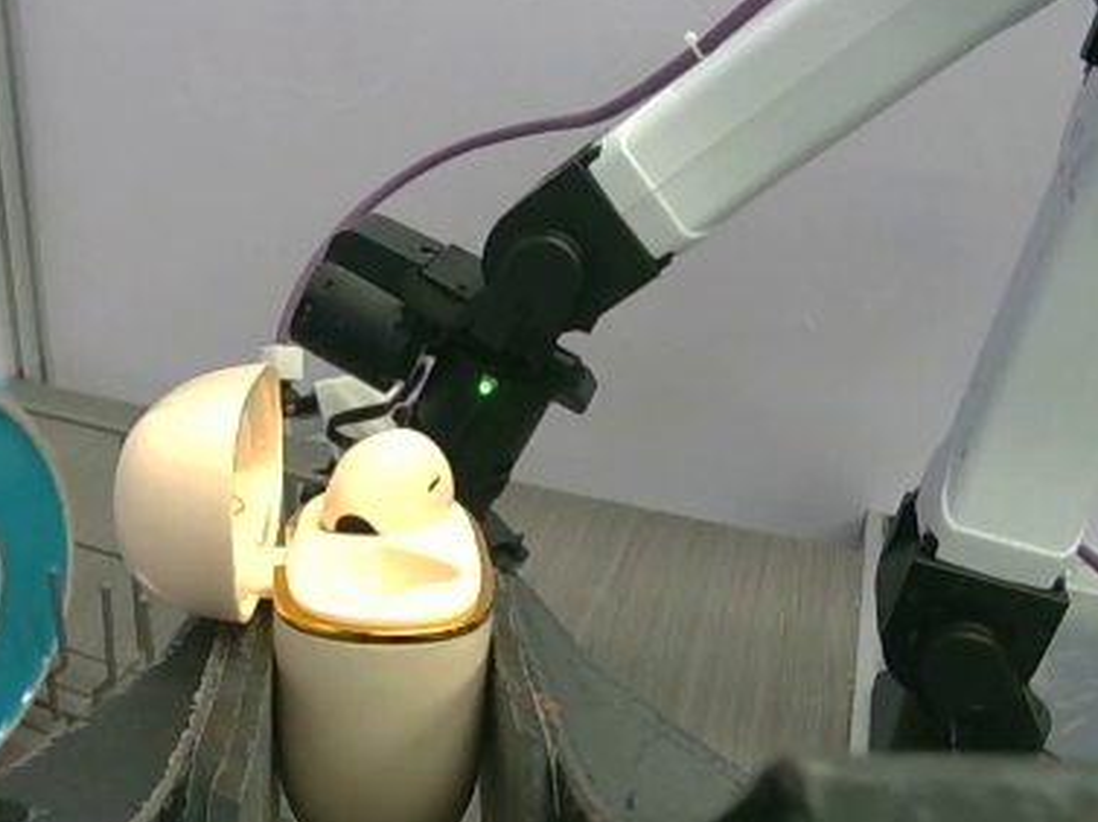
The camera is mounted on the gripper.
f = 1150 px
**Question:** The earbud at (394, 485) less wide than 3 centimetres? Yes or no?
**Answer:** Yes

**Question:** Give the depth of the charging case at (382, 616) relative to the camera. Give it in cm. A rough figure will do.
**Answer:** 11 centimetres

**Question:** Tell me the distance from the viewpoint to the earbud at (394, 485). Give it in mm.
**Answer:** 122 millimetres

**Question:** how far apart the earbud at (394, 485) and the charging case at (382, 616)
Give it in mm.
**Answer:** 20 millimetres

